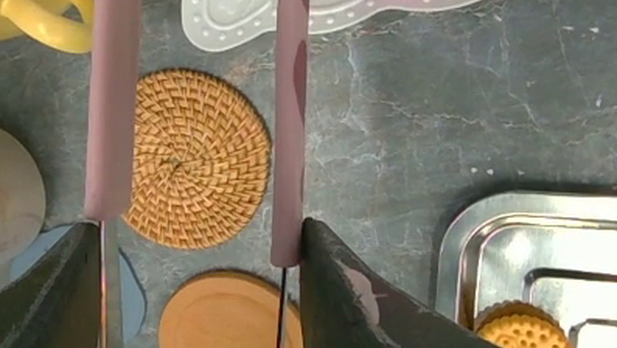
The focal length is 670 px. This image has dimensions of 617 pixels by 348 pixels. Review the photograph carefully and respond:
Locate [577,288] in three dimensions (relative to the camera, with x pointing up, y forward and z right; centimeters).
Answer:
(-5.4, 34.6, 12.7)

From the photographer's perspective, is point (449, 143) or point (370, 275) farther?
point (449, 143)

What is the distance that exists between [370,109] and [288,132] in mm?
205

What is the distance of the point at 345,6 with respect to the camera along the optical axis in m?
0.31

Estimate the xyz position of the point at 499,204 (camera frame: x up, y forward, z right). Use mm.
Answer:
(-14, 331, 87)

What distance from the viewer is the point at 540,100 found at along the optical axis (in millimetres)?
327

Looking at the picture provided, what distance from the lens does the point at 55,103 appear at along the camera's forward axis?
0.37 meters

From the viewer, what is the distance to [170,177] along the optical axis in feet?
1.18

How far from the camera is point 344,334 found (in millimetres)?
101

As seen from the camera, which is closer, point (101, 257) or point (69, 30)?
point (101, 257)

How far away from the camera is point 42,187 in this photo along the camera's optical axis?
1.229 ft

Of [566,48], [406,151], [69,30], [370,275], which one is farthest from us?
[406,151]

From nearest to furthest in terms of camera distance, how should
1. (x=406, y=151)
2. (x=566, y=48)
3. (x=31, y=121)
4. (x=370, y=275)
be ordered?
(x=370, y=275) < (x=566, y=48) < (x=406, y=151) < (x=31, y=121)

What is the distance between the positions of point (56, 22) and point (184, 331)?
0.650 ft

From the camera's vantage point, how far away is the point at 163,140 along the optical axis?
0.35 m

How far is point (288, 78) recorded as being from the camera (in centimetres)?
13.8

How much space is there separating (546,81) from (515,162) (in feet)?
0.13

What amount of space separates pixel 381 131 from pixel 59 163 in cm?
18.4

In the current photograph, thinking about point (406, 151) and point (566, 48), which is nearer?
point (566, 48)

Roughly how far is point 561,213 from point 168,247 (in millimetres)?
202

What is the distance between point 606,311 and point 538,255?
4.1cm

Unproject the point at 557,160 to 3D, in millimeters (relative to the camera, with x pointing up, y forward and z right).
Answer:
(7, 333, 114)

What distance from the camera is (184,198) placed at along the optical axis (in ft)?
1.19
